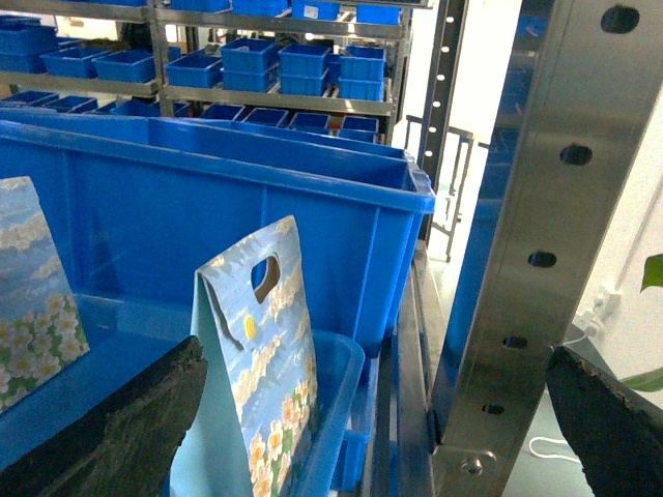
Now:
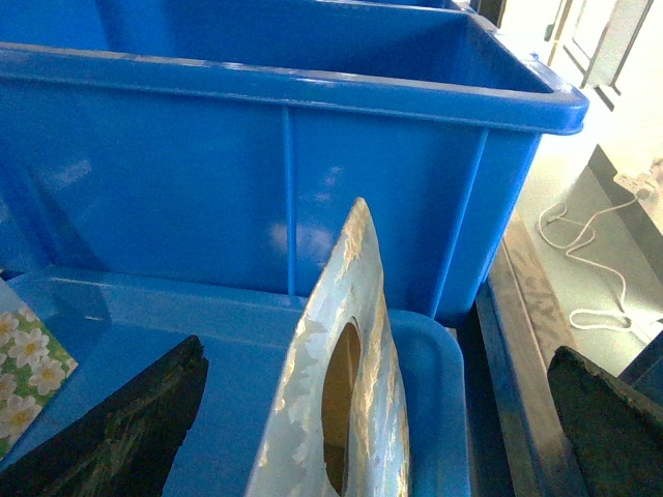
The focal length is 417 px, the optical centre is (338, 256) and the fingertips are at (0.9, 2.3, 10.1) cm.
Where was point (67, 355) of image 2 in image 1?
[85, 340]
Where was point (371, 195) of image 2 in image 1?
[316, 248]
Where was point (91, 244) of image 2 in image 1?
[119, 272]
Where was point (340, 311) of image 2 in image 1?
[268, 246]
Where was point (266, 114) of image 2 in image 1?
[252, 189]
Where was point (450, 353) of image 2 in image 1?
[356, 352]
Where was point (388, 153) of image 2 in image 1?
[326, 220]
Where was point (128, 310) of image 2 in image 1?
[132, 321]
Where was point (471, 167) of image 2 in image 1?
[372, 230]
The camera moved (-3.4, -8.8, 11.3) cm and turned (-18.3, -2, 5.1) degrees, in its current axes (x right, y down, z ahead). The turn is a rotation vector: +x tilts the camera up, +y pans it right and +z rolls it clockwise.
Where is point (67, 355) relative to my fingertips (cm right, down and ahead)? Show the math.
In image 1: (85, 340)
Lens distortion: small
Corrected for the turn = (85, 340) rotated by (18.3, 2, -5.1) degrees = (112, 226)
Shift in y = 226 - 355 = -129 px
Pixels from centre = 226 - 256 = -30 px
Depth = (focal length × move down - pixels from centre × move ahead) / shift = (417 × (-8.8) - (-30) × 11.3) / (-129) = (-3669.6 - (-339)) / (-129) = -3330.6 / (-129) = 25.8 cm
Right of the camera = (x - centre x) × depth / focal length = (67 - 338) × 25.8 / 417 = -16.8 cm
Down from the camera = (y - centre y) × depth / focal length = (355 - 256) × 25.8 / 417 = 6.1 cm
From the fingertips = (right, down, depth) - fingertips = (-16.8, 6.1, 25.8) - (0.9, 2.3, 10.1) = (-17.7, 3.8, 15.7) cm
Would the fingertips close on that exact spot? no
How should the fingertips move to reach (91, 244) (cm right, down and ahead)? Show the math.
In image 1: (119, 272)
Lens distortion: small
Corrected for the turn = (119, 272) rotated by (18.3, 2, -5.1) degrees = (127, 156)
Shift in y = 156 - 244 = -88 px
Pixels from centre = 156 - 256 = -100 px
Depth = (focal length × move down - pixels from centre × move ahead) / shift = (417 × (-8.8) - (-100) × 11.3) / (-88) = (-3669.6 - (-1130)) / (-88) = -2539.6 / (-88) = 28.9 cm
Right of the camera = (x - centre x) × depth / focal length = (91 - 338) × 28.9 / 417 = -17.1 cm
Down from the camera = (y - centre y) × depth / focal length = (244 - 256) × 28.9 / 417 = -0.8 cm
From the fingertips = (right, down, depth) - fingertips = (-17.1, -0.8, 28.9) - (0.9, 2.3, 10.1) = (-18.0, -3.1, 18.8) cm
Would the fingertips close on that exact spot? no
